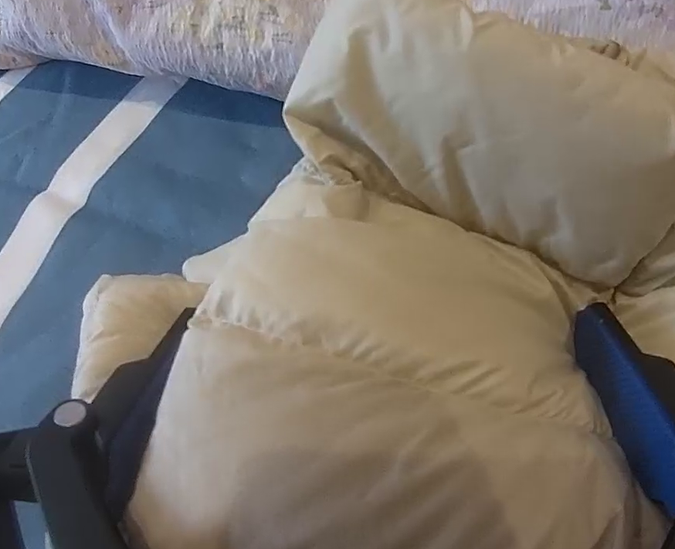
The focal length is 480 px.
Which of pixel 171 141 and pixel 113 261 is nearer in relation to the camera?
pixel 113 261

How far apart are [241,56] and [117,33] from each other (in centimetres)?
6.7

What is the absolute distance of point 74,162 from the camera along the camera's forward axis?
0.608 ft

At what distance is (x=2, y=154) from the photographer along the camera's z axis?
0.20m

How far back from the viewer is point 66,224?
0.17 metres

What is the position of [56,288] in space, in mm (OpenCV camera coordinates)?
(-103, 9, 153)

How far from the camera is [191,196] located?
0.17 metres

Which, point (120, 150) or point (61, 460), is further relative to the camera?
point (120, 150)

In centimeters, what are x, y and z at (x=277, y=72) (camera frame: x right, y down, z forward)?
(-2.3, -7.1, 15.9)

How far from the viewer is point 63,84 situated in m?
0.22

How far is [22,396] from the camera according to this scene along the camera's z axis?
5.24 inches

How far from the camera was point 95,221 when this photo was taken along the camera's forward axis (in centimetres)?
16.7

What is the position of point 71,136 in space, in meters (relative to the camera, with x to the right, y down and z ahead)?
(-0.129, -0.059, 0.195)

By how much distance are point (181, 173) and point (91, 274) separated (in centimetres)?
5.3

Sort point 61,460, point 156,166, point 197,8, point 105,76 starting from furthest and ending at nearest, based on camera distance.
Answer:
point 105,76 > point 156,166 > point 197,8 > point 61,460

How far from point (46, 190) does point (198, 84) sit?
0.09 metres

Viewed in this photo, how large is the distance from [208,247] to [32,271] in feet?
0.25

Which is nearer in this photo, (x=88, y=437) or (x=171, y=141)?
(x=88, y=437)

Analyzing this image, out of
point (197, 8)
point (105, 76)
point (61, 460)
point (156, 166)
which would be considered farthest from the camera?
point (105, 76)

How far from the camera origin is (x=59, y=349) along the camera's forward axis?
5.56 inches

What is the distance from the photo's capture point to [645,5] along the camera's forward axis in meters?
0.11

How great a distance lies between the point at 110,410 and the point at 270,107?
146 millimetres

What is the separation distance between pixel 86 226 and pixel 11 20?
0.448 feet
